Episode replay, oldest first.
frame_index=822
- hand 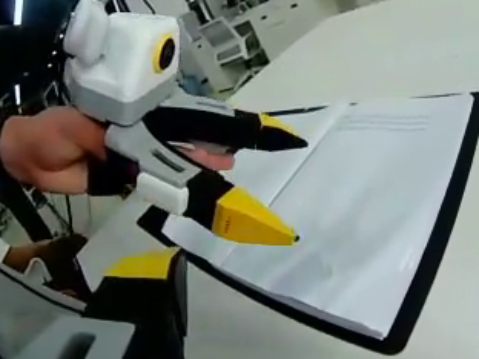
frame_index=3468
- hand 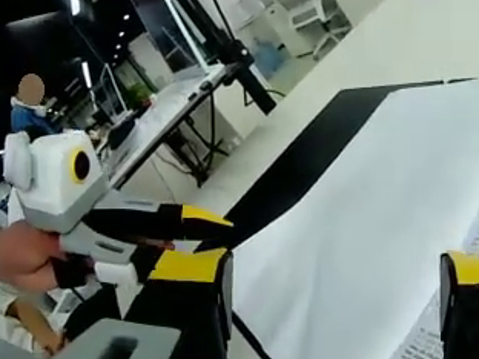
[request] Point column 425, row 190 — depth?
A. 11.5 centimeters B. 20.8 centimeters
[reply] B
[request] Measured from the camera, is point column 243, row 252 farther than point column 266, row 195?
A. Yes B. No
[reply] B
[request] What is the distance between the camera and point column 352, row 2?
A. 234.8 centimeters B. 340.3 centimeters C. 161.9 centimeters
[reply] A
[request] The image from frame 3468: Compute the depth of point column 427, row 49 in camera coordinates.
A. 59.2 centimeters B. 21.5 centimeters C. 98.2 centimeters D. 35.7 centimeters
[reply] D
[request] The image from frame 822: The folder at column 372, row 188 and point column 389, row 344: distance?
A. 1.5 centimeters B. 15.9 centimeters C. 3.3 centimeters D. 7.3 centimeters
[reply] B
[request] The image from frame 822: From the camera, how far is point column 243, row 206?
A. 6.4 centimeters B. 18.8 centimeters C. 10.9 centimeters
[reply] B
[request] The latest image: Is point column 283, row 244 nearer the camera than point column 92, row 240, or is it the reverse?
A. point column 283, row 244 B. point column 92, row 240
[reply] B
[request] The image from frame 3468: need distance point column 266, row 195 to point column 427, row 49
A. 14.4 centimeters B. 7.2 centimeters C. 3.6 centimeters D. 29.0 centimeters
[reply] D
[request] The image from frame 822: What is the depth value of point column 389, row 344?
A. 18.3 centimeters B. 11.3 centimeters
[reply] A
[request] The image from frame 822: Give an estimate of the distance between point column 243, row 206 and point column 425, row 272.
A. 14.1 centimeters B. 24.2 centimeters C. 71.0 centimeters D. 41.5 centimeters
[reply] A
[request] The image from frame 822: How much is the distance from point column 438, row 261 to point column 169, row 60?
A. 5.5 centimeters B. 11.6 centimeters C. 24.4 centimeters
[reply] C
